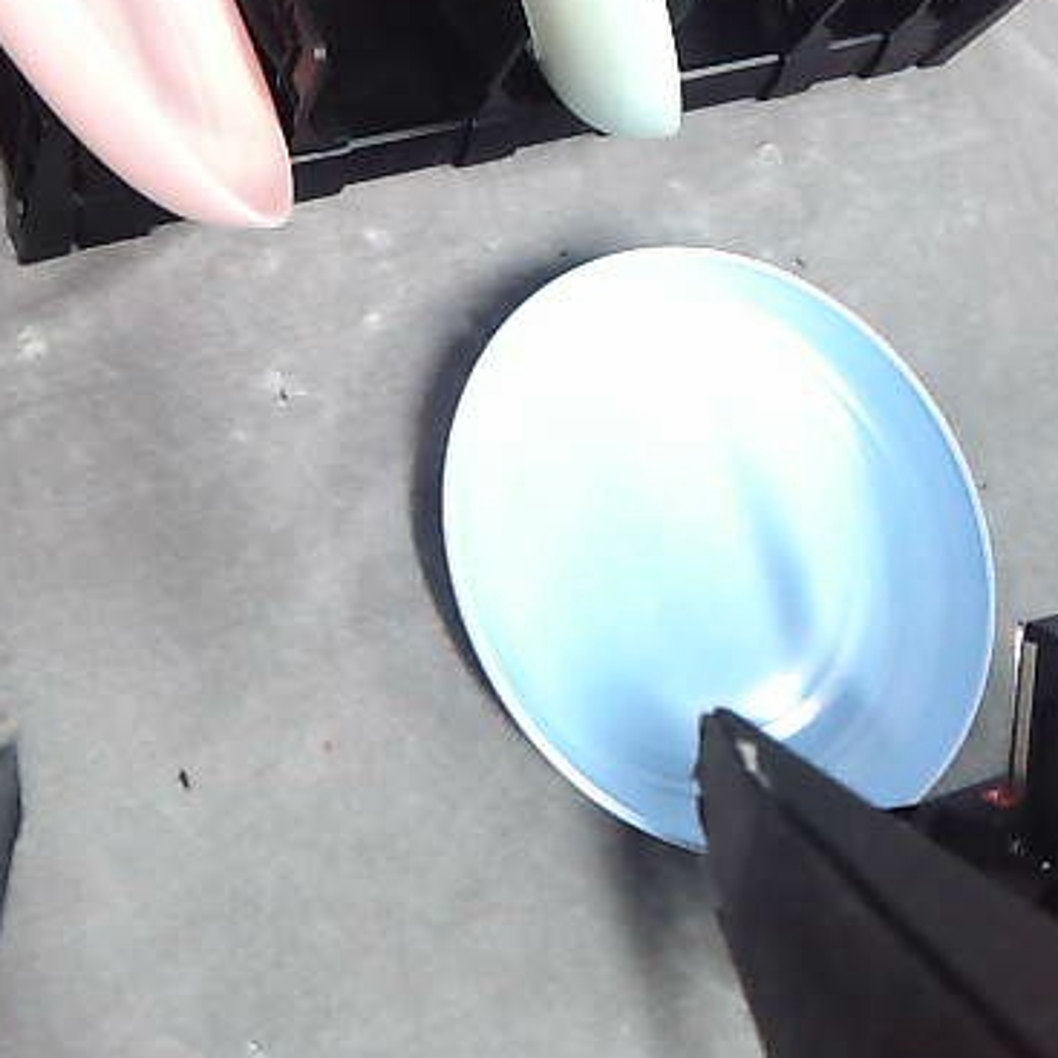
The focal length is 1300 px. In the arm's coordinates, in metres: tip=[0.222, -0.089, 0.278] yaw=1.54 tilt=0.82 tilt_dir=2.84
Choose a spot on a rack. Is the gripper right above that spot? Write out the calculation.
Rack: pixel (370, 10)
Where the gripper would land: (110, 938)
Error right in the image ≈ 0.066 m
Error up in the image ≈ 0.304 m
Image right, in the arm's axes = (cos(yaw), sin(yaw)) = (cos(1.54), sin(1.54)) = (0.031, 1.000)
Image up, in the arm's axes = (-sin(yaw), cos(yaw)) = (-1.000, 0.031)
Move = error right · image right + error up · image up = 0.066 · (0.031, 1.000) + 0.304 · (-1.000, 0.031) = (-0.302, 0.075) m
New position = tip + move = (0.222, -0.089) + (-0.302, 0.075) = (-0.080, -0.014) m
Distance to move = √((-0.302)² + 0.075²) = 0.311 m
Lined up (within 0.02 m)? 0.311 ≥ 0.02, so no
